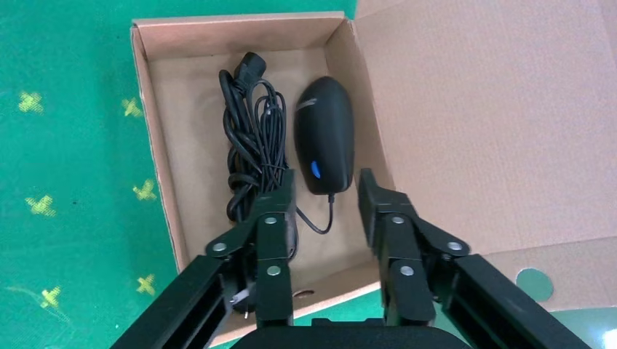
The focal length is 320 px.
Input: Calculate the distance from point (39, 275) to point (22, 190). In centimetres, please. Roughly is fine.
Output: About 6 cm
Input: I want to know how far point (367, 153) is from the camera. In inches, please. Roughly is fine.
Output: About 11 in
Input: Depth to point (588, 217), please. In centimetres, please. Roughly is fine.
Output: About 23 cm
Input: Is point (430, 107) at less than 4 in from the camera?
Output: No
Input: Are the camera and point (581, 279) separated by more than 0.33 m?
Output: No
